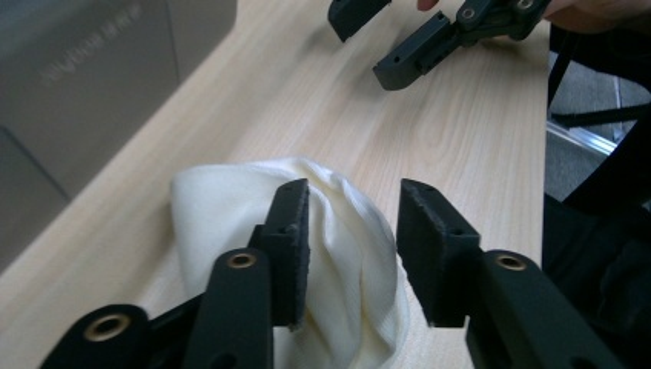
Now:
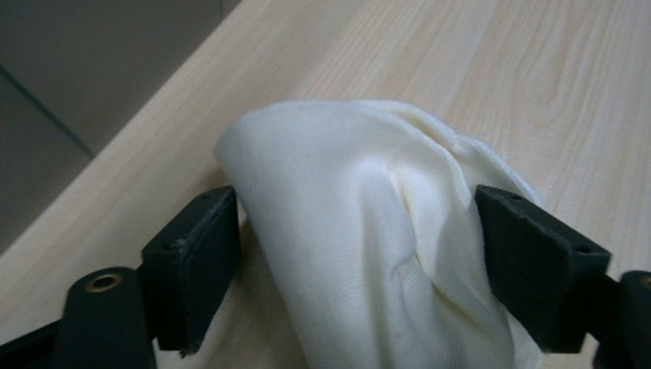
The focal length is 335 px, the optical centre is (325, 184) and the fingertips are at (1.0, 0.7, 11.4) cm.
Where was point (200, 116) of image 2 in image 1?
[161, 165]
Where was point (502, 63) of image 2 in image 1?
[402, 117]
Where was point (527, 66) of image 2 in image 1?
[420, 119]
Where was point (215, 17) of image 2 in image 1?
[166, 93]
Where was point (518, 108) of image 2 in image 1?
[413, 151]
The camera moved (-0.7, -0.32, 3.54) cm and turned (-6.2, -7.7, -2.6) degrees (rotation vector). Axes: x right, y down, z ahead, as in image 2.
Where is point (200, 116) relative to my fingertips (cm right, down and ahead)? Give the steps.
Same point in image 1: (161, 165)
Lens distortion: small
With the camera's turn undone = (161, 165) rotated by (6.2, 7.7, 2.6) degrees = (214, 124)
Disparity in x = 214 - 200 = 14 px
Pixels from centre = 214 - 325 = -111 px
Depth = (focal length * move right - pixels from centre * move ahead) / disparity = (335 * (-0.7) - (-111) * 3.54) / 14 = (-234.5 - (-392.94)) / 14 = 158.44 / 14 = 11.3 cm
Right of the camera = (x - centre x) * depth / focal length = (200 - 325) * 11.3 / 335 = -4.2 cm
Down from the camera = (y - centre y) * depth / focal length = (116 - 184) * 11.3 / 335 = -2.3 cm
From the fingertips = (right, down, depth) - fingertips = (-4.2, -2.3, 11.3) - (1.0, 0.7, 11.4) = (-5.2, -3.0, -0.1) cm
Between the fingers? no
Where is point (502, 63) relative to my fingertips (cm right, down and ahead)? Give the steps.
Same point in image 1: (402, 117)
Lens distortion: small
With the camera's turn undone = (402, 117) rotated by (6.2, 7.7, 2.6) degrees = (458, 79)
Disparity in x = 458 - 502 = -44 px
Pixels from centre = 458 - 325 = 133 px
Depth = (focal length * move right - pixels from centre * move ahead) / disparity = (335 * (-0.7) - 133 * 3.54) / (-44) = (-234.5 - 470.82) / (-44) = -705.32 / (-44) = 16.0 cm
Right of the camera = (x - centre x) * depth / focal length = (502 - 325) * 16.0 / 335 = 8.5 cm
Down from the camera = (y - centre y) * depth / focal length = (63 - 184) * 16.0 / 335 = -5.8 cm
From the fingertips = (right, down, depth) - fingertips = (8.5, -5.8, 16.0) - (1.0, 0.7, 11.4) = (7.5, -6.5, 4.6) cm
Between the fingers? no
